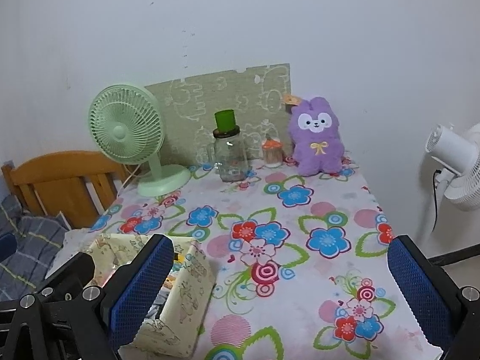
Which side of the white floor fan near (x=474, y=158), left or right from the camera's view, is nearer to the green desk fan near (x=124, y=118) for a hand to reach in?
left
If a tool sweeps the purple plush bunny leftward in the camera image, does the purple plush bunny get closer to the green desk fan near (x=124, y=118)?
yes
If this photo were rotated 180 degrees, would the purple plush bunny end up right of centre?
no
